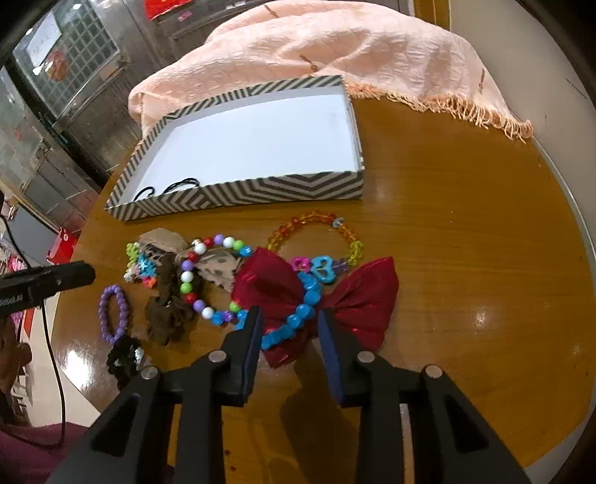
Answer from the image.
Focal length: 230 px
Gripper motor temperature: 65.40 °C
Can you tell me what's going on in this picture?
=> A black two-fingered gripper reaches over a brown table holding a red bow, colourful beaded bracelets, hair accessories, a shallow striped box and a pale pink cloth.
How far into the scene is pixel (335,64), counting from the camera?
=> Maybe 11.5 inches.
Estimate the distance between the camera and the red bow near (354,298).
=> Maybe 5.2 inches.
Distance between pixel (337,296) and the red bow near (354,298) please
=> About 0.4 inches apart.
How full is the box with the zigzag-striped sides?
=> nearly empty
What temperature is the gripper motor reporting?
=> The gripper motor is reporting 65.40 °C.
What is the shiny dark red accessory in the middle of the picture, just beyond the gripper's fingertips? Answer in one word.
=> bow
